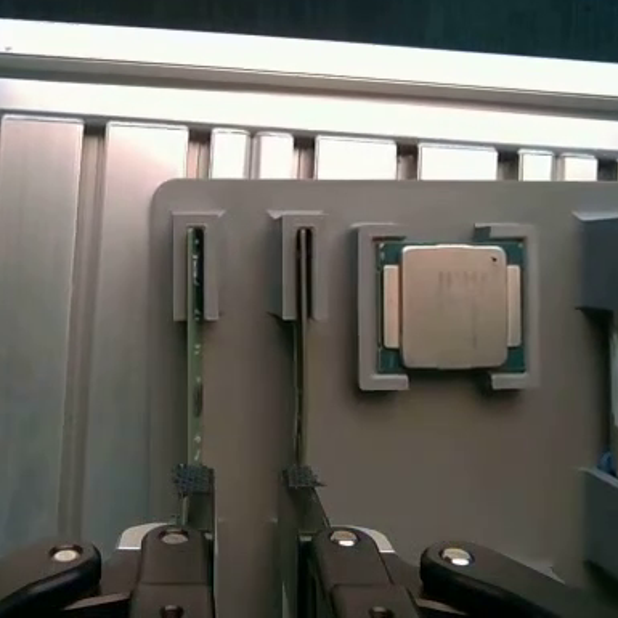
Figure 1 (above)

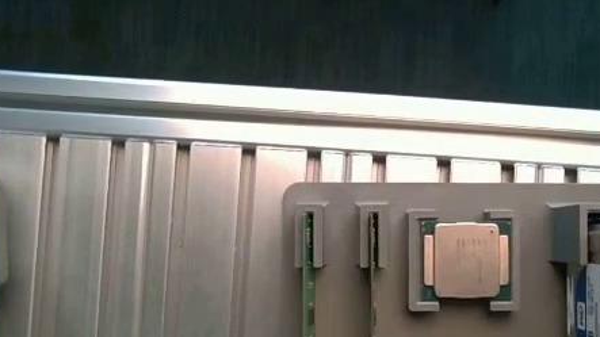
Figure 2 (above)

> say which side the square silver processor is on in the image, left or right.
right
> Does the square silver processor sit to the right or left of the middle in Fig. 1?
right
